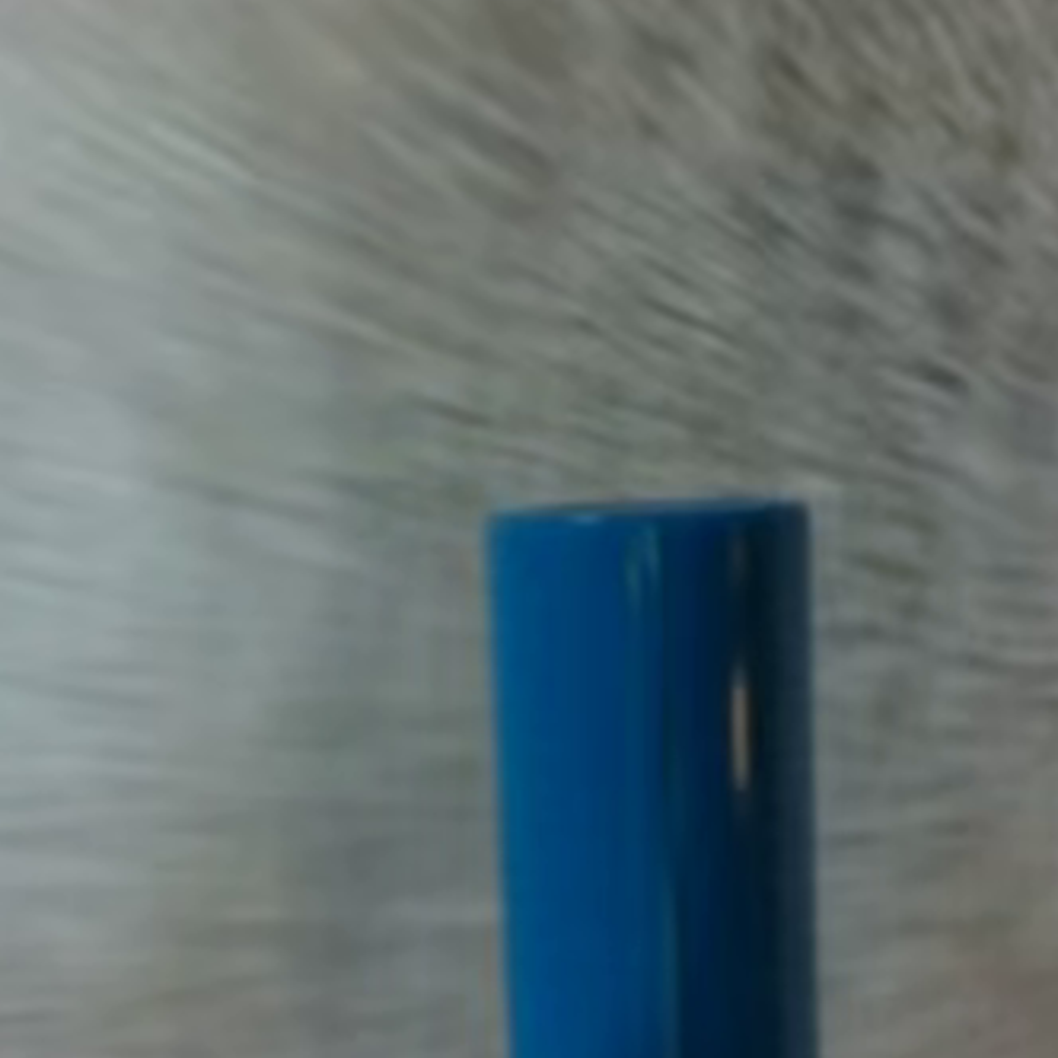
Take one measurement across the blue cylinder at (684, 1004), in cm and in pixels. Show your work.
Physical size ≈ 1.4 cm
Edges: (512, 1011), (811, 999)
Apparent size = sqrt((811 - 512)^2 + (1011 - 999)^2) = 299 px
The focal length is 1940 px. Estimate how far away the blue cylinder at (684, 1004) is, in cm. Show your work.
Depth = focal length * physical size / apparent size = 1940 * 1.4 / 299 = 9.1 cm
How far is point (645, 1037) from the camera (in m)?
0.09
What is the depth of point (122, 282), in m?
0.15
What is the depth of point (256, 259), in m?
0.15
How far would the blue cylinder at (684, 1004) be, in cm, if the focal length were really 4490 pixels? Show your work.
Depth = focal length * physical size / apparent size = 4490 * 1.4 / 299 = 21.0 cm
